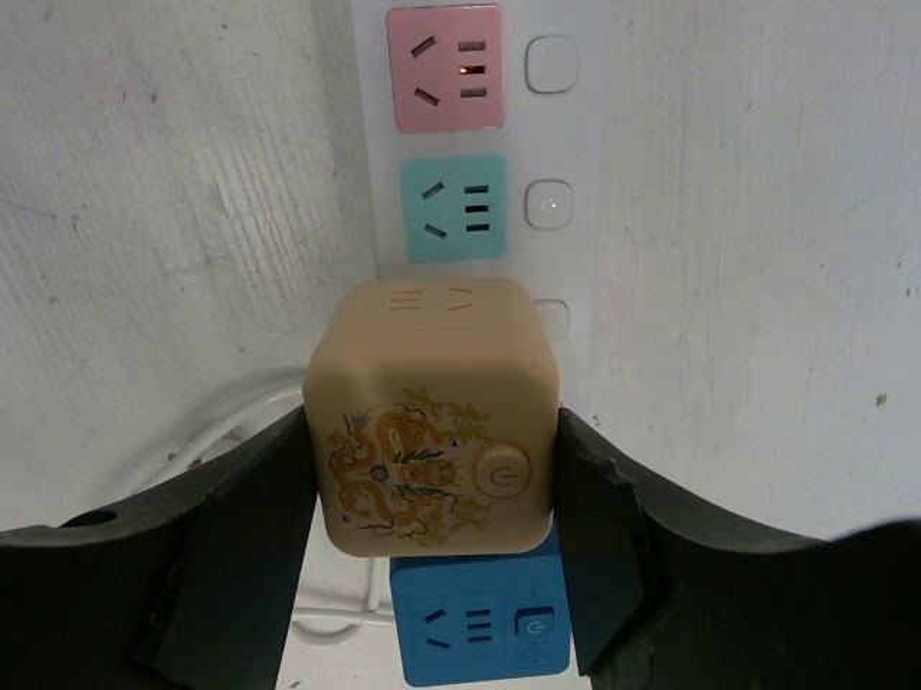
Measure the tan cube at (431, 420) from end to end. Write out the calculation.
Actual span ≈ 7.4 cm
Endpoints: (428, 282), (435, 554)
Span in the image = √((435 − 428)² + (554 − 282)²) = 272 px
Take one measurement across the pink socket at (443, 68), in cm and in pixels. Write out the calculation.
Actual span ≈ 3.3 cm
Endpoints: (392, 71), (503, 66)
Span in the image = √((503 − 392)² + (71 − 66)²) = 111 px
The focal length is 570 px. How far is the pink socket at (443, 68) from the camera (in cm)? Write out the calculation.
Distance = focal length × actual span / span in the image = 570 × 3.3 / 111 = 16.9 cm
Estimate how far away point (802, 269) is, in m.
0.237
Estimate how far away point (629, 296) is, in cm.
23.6
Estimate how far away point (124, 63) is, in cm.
18.6
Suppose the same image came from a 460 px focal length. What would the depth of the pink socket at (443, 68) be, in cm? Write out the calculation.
Distance = focal length × actual span / span in the image = 460 × 3.3 / 111 = 13.7 cm
